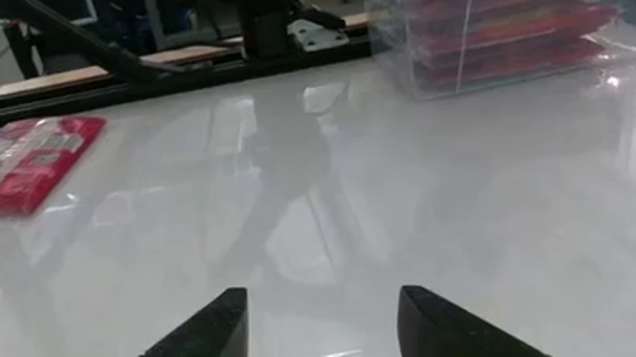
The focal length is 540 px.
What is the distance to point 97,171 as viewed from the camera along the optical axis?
0.420 metres

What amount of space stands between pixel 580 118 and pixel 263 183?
23.4cm

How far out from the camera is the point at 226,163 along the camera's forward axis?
40.8 centimetres

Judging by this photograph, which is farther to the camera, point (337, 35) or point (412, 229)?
point (337, 35)

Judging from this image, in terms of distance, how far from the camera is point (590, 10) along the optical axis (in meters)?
0.459

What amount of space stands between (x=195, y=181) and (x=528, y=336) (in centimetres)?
24.6

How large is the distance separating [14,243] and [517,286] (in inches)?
12.33

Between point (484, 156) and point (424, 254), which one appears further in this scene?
point (484, 156)

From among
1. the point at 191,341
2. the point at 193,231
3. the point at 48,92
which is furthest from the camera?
the point at 48,92

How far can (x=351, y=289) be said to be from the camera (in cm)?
27.6

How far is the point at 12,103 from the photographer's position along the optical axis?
56.7 centimetres

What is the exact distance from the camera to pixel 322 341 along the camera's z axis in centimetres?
24.8

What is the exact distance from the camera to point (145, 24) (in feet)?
8.097

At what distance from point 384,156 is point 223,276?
0.512 feet

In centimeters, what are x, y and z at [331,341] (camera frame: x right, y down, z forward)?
(0.6, 7.6, 24.8)

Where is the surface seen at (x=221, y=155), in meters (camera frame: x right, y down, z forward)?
(-0.077, -0.018, 0.422)

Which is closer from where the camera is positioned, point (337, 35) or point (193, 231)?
point (193, 231)

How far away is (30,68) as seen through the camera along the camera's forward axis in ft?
7.802

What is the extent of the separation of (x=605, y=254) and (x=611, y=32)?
0.892 feet

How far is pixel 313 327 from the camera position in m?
0.256

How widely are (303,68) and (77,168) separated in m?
0.251

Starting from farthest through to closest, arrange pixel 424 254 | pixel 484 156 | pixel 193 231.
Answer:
pixel 484 156, pixel 193 231, pixel 424 254

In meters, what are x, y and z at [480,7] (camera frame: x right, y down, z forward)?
(0.123, -0.130, 0.432)
